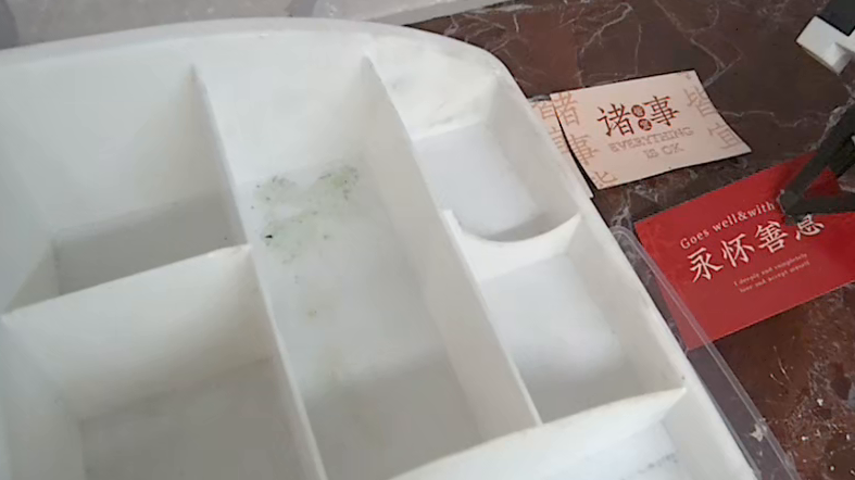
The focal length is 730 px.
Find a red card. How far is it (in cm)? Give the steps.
Position in the image: (744, 263)
Endpoints: (735, 183), (788, 309)
Size in pixels = √((788 - 735)² + (309 - 183)²) = 137 px
Real size ≈ 9.6 cm
Depth = focal length × real size / size in pixels = 730 × 9.6 / 137 = 51.2 cm
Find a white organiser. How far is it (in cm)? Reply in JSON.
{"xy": [310, 349], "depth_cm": 21.9}
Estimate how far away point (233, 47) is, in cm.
21.0
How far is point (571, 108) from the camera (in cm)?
59.2
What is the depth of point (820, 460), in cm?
45.7
